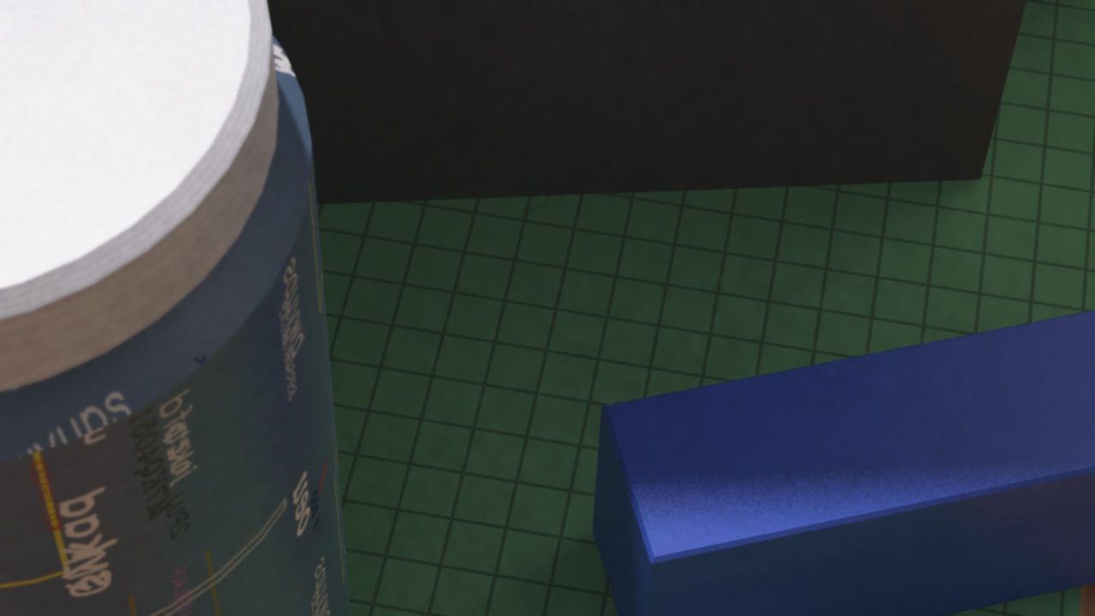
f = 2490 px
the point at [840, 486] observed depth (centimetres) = 34.7
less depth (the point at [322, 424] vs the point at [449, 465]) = point at [322, 424]
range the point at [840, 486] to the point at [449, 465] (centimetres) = 7.0
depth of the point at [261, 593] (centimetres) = 29.2
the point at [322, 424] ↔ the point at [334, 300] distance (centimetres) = 11.6
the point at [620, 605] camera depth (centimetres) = 37.0
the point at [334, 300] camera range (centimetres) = 40.8
